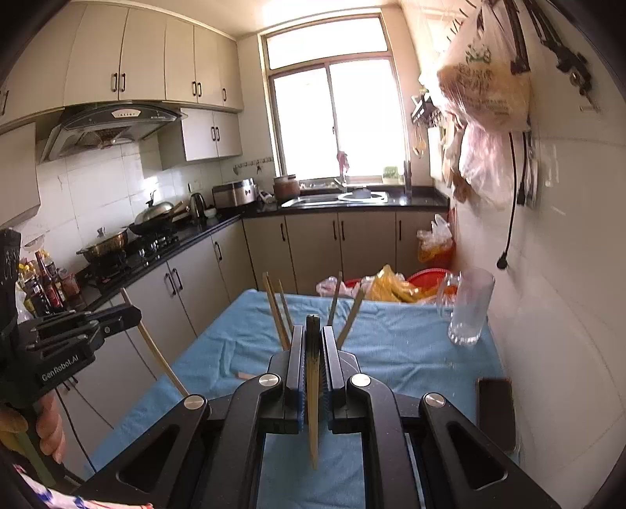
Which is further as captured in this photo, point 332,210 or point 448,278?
point 332,210

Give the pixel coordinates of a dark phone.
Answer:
[495,410]

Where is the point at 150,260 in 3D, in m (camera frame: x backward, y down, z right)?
(-1.033, -0.049, -0.805)

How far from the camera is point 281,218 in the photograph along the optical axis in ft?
5.269

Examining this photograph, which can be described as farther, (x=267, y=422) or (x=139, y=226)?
(x=139, y=226)

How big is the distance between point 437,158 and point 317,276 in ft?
3.871

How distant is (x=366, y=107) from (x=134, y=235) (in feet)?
6.656

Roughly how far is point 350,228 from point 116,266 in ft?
4.614

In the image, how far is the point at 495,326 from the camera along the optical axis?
1.886ft

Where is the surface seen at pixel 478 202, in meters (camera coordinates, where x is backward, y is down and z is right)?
(-0.737, -0.266, 0.661)

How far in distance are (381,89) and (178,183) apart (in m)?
1.852

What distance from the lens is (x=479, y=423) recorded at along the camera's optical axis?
250 mm

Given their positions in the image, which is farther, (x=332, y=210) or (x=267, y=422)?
(x=332, y=210)

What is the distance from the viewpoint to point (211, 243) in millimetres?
1422

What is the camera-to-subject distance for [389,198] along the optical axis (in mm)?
1496

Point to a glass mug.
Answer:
(469,309)

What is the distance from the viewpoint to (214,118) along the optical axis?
5.201ft

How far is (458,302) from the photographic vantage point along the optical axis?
42.1cm

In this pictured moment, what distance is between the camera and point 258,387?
2.91 inches
